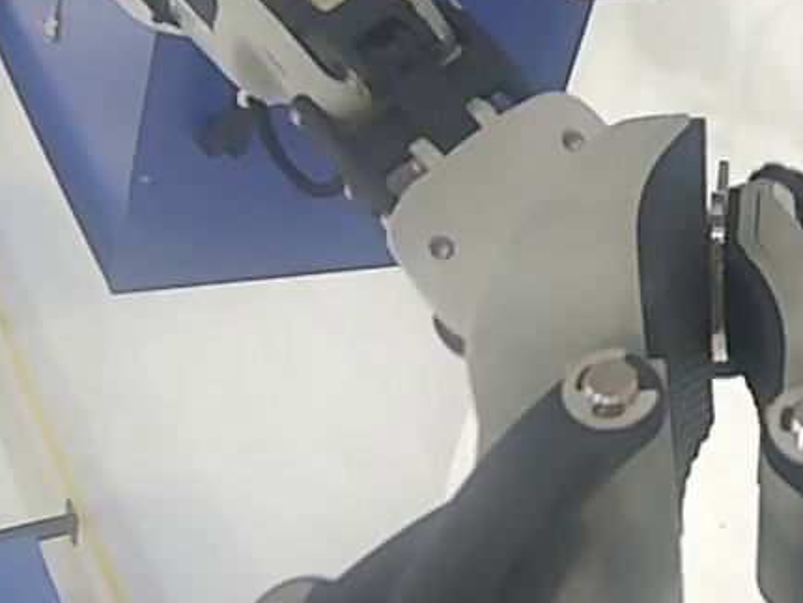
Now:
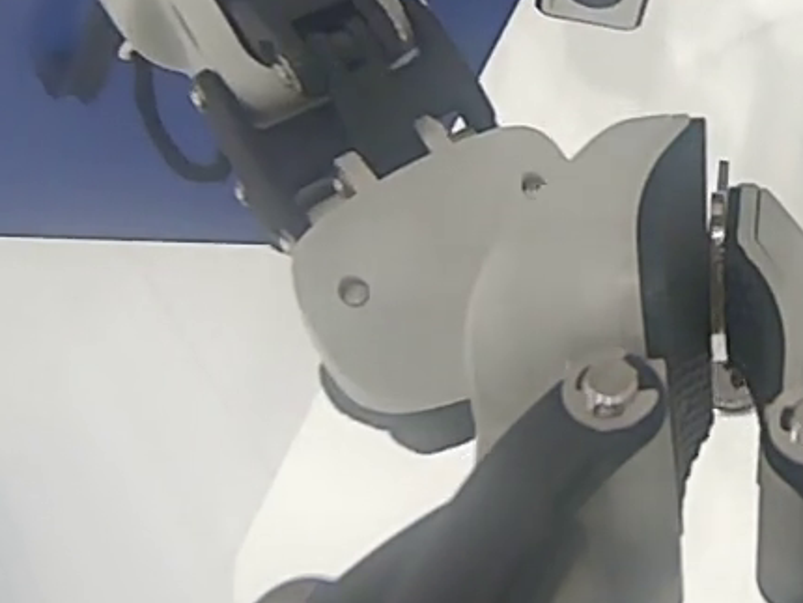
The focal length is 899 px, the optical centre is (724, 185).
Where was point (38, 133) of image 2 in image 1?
[201, 192]
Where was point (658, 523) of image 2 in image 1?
on the gripper
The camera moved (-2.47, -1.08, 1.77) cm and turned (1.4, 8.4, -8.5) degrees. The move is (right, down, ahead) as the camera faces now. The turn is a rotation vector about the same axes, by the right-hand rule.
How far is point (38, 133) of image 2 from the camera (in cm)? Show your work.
Same point in image 1: (201, 192)
Lens distortion: too large to triangulate
Depth by eye ≈ 58.7 cm
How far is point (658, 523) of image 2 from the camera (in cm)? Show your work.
Same point in image 1: it moves with the camera, so can't triangulate
Depth by eye ≈ 8.9 cm
